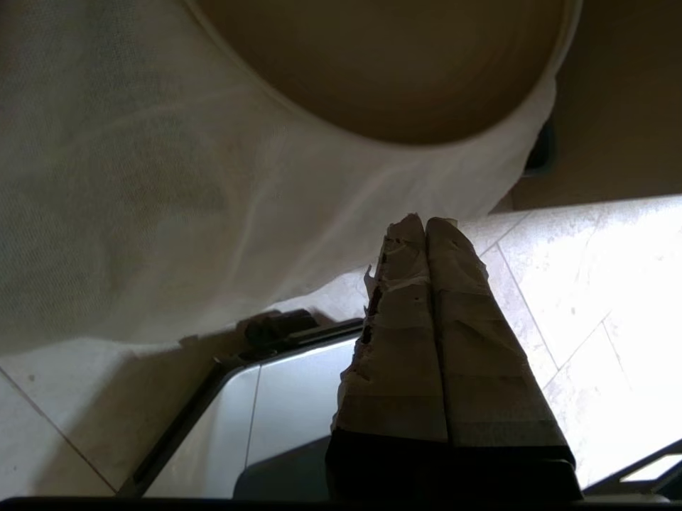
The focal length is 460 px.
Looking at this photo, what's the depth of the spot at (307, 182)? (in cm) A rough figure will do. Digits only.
22
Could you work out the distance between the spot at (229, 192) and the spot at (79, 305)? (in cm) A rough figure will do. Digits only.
7
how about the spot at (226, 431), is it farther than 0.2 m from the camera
yes
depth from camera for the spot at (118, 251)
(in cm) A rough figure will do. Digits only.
19
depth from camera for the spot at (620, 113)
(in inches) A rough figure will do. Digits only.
10
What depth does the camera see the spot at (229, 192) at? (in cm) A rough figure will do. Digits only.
20
